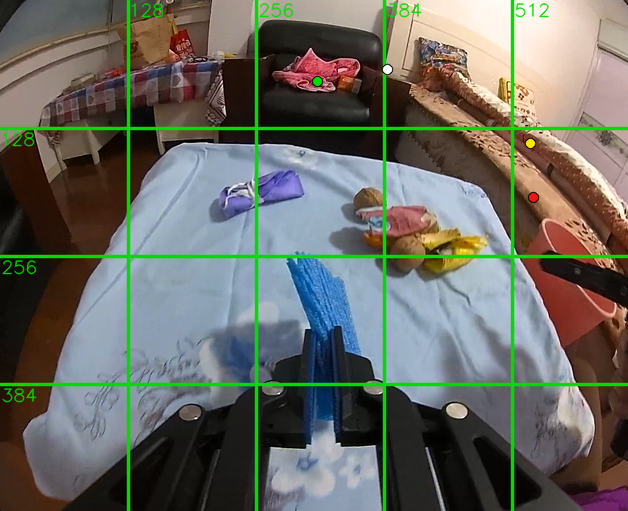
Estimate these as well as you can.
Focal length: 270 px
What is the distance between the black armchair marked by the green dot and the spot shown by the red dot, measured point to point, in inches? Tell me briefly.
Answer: Straight line: 46.2 inches.
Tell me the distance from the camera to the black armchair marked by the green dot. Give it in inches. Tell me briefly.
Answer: Roughly 47.3 inches from the viewpoint.
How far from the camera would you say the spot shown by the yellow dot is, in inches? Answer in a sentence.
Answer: I'd say 27.0 inches.
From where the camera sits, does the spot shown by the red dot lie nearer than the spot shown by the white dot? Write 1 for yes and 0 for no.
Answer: 1
